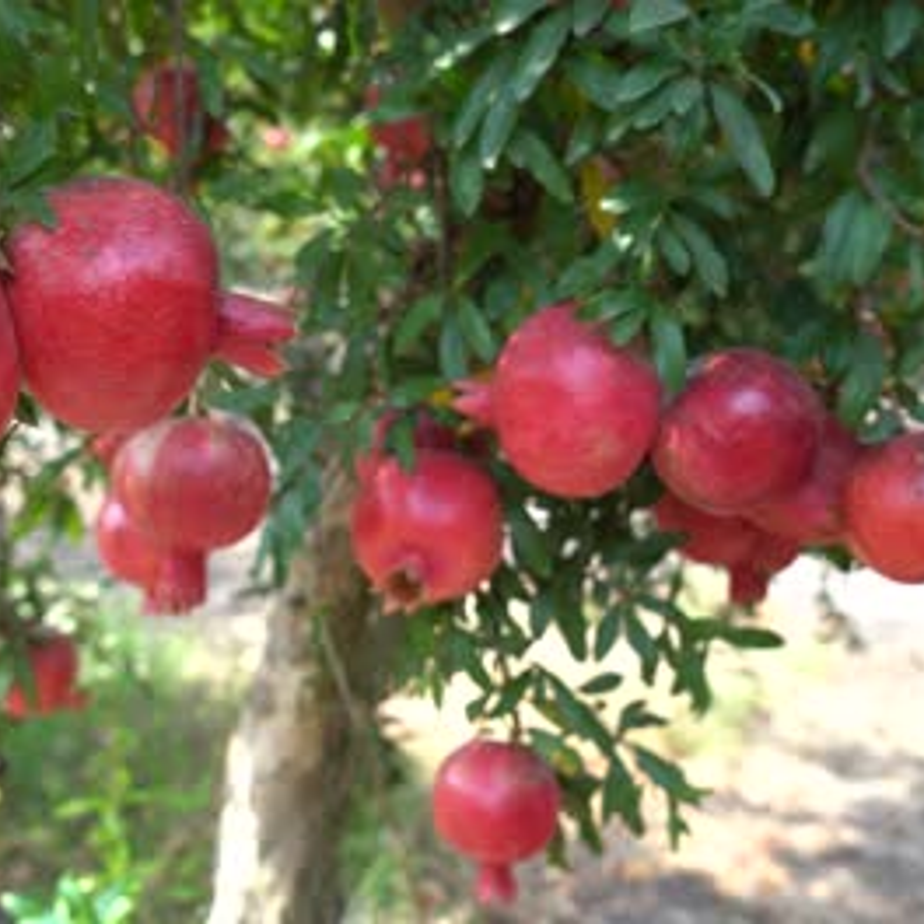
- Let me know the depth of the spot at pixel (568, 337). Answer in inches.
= 41.7
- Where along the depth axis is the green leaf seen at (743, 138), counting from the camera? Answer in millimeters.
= 1029
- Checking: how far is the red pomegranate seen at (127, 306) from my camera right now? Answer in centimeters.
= 78.8
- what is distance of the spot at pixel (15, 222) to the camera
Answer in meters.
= 0.803
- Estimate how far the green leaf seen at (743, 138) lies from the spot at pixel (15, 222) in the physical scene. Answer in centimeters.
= 38.4
